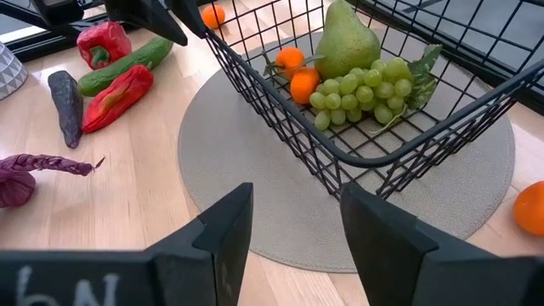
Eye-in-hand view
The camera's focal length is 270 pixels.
**Question:** Right or left? Which way must the cucumber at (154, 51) be moved for it to appear horizontally centred in the photo?
A. left B. right
**Answer:** B.

**Question:** In the wrist camera's frame, what's the left/right, up/down and forward/back translation from the aubergine at (66, 97) to the orange at (529, 201)?
A. right: 481 mm, up: 115 mm and back: 177 mm B. right: 481 mm, down: 115 mm and back: 177 mm C. left: 481 mm, up: 115 mm and back: 177 mm D. left: 481 mm, down: 115 mm and back: 177 mm
**Answer:** B.

**Question:** Given that the green pear won't move, must the aubergine go left or right to reach it?
A. left B. right
**Answer:** B.

**Question:** In image coordinates, must the aubergine move up or down to reach the cucumber?
A. down B. up
**Answer:** B.

**Question:** To head to the orange at (529, 201), should the green pear move down or up in the image?
A. up B. down
**Answer:** B.

**Question:** Okay, so there's the cucumber. Is the green pear closer to the camera than that, or farther?
A. closer B. farther
**Answer:** A.

